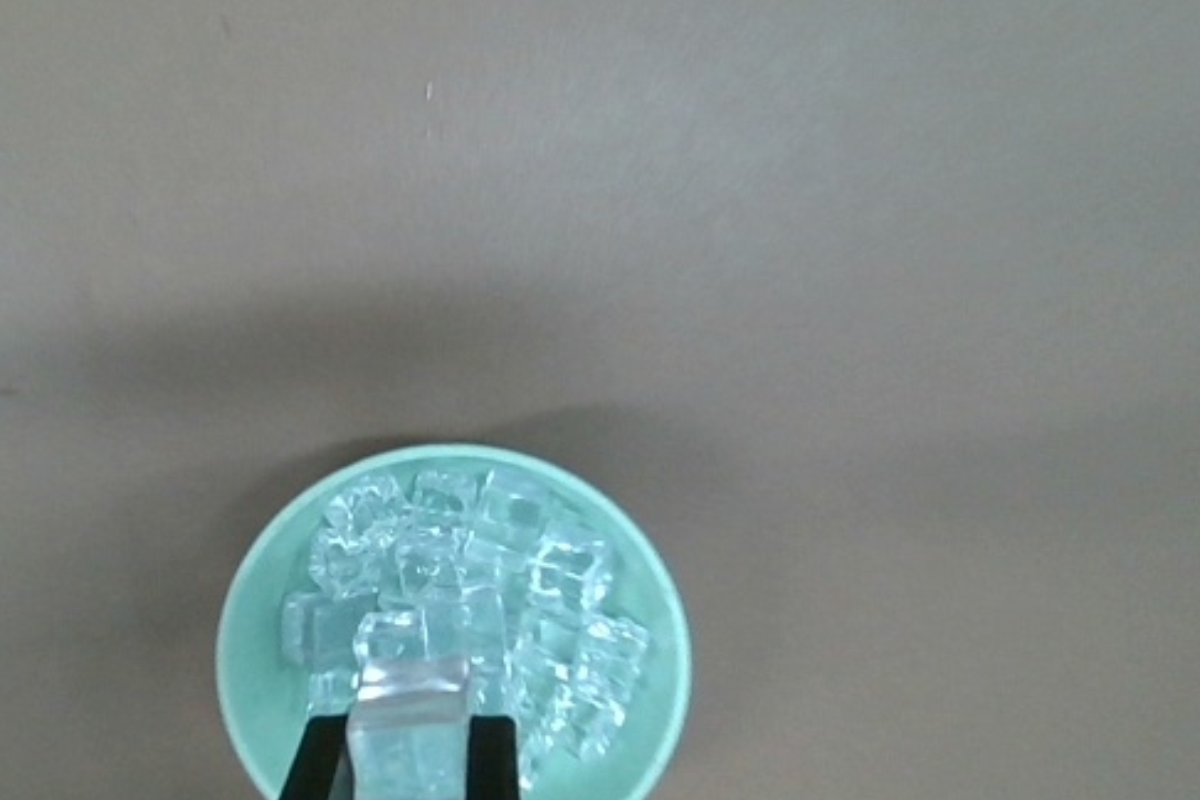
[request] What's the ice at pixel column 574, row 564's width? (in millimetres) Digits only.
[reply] 25
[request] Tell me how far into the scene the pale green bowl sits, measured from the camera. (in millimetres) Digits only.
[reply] 287
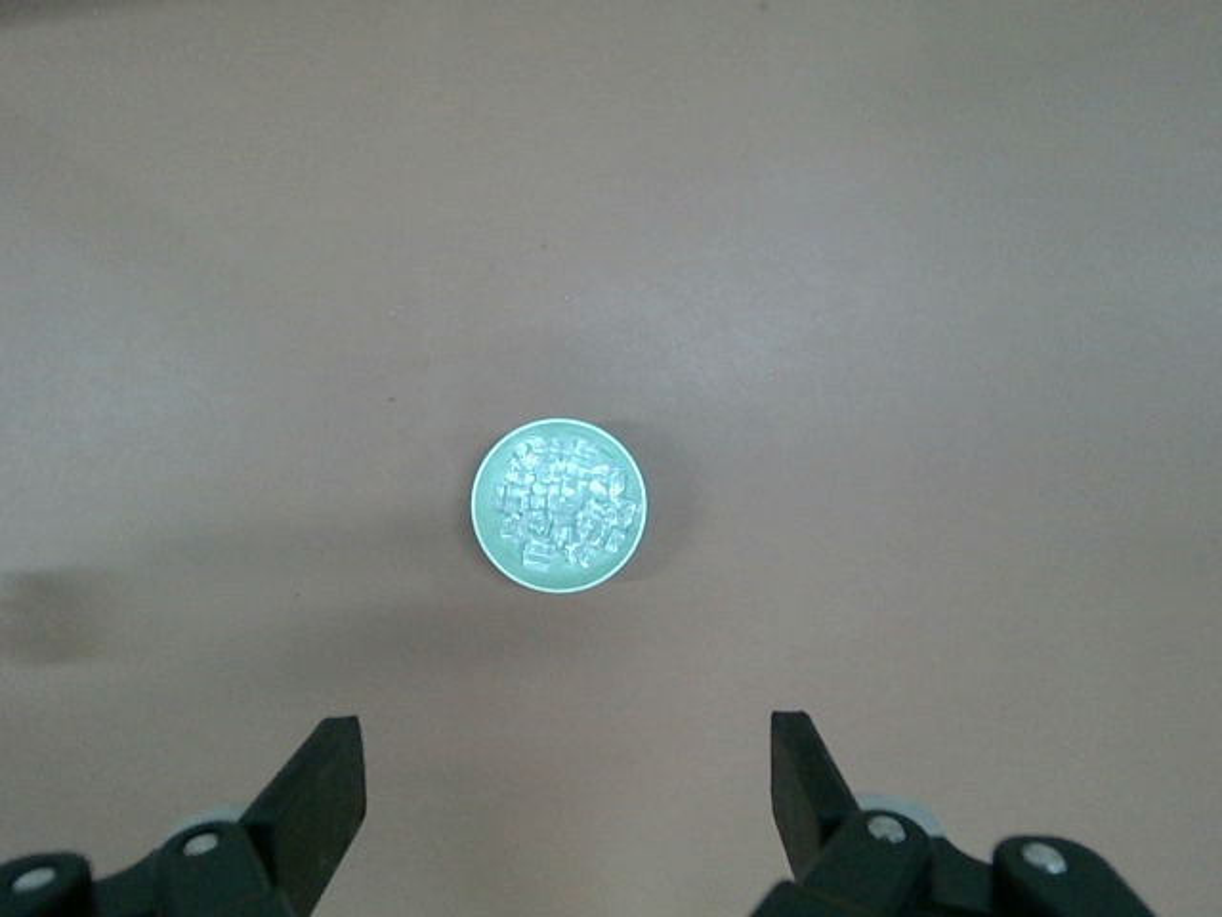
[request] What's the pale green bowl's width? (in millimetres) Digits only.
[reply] 136
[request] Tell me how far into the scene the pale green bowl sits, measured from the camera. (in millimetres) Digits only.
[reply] 590
